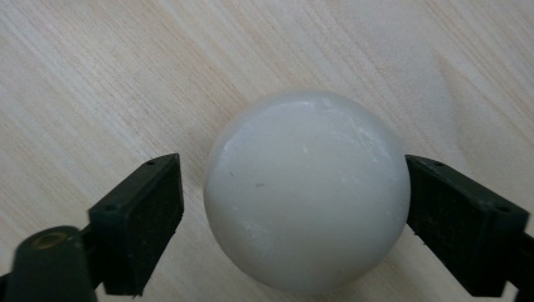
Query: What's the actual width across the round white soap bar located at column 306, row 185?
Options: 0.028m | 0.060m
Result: 0.060m
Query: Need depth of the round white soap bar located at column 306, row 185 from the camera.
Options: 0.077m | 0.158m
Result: 0.077m
